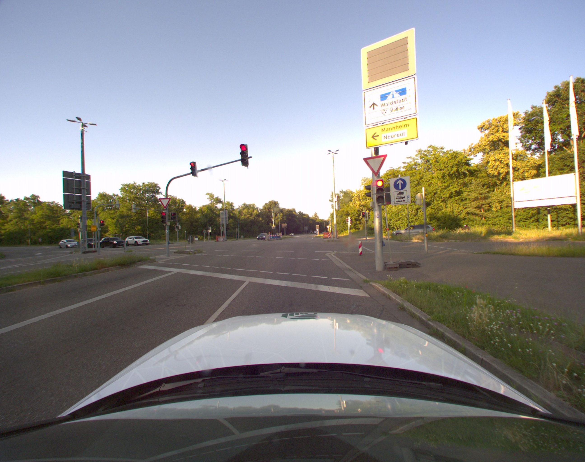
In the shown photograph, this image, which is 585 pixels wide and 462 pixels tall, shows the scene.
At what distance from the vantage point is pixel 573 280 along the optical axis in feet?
16.9

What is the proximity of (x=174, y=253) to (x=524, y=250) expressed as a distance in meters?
21.2

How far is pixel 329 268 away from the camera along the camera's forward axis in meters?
8.45

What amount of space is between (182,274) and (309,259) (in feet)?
19.1

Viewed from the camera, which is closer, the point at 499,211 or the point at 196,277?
the point at 196,277

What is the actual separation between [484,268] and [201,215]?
81.3 meters

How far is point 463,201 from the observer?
41.9 metres

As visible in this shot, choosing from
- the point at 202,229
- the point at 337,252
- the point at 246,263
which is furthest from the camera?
the point at 202,229

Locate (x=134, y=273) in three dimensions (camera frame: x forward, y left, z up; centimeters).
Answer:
(861, 637, -168)

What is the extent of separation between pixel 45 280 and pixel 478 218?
1849 inches

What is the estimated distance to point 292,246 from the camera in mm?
20261

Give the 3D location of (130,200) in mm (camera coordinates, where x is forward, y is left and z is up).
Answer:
(67178, 51070, 8886)

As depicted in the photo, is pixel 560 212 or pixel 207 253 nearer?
pixel 207 253

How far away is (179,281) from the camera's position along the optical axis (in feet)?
22.8

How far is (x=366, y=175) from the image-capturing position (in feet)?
25.6

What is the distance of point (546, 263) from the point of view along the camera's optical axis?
7.25 meters

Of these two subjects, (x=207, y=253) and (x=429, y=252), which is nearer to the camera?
(x=429, y=252)

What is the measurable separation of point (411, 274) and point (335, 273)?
2357 mm

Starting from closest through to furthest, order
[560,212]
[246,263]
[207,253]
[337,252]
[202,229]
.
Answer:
1. [246,263]
2. [337,252]
3. [207,253]
4. [560,212]
5. [202,229]

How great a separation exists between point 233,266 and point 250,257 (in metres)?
3.12

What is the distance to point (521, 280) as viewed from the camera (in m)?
5.44

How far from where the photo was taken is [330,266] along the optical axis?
29.0 ft

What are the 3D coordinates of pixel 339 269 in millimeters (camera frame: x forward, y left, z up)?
(8111, -1603, -1474)
